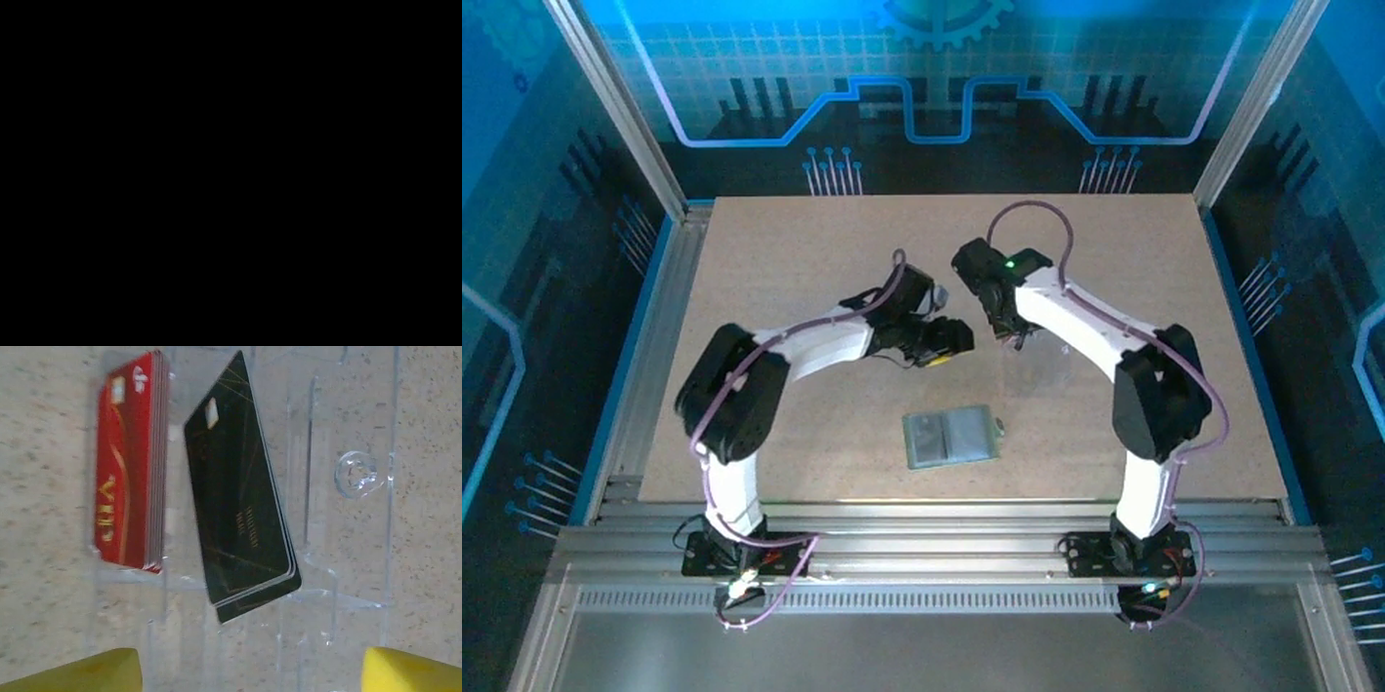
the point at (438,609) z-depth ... 282 millimetres.
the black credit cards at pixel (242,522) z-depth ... 136 millimetres.
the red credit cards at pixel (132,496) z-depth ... 158 millimetres.
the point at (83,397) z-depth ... 189 millimetres.
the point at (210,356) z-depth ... 212 millimetres.
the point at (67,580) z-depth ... 189 millimetres.
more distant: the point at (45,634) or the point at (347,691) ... The point at (347,691).
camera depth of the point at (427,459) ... 274 millimetres.
